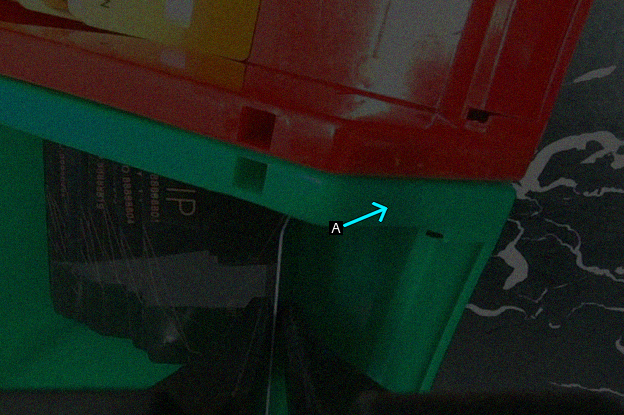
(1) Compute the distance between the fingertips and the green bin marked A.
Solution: 6.2 cm
